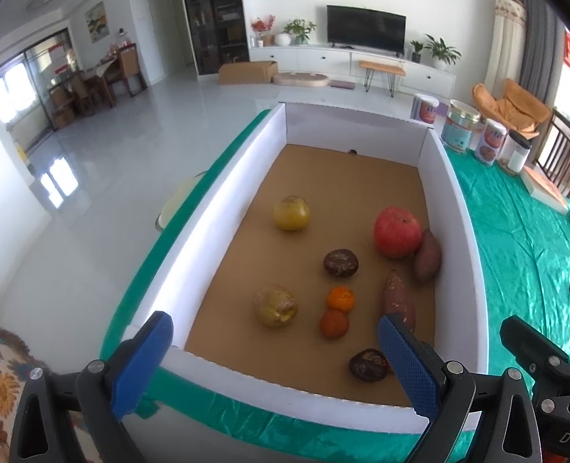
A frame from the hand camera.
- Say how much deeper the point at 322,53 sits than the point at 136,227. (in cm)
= 99.5
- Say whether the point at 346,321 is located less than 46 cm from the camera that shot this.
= yes
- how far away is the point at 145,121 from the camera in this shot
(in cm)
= 203.9
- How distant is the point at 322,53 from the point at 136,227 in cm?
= 245.6
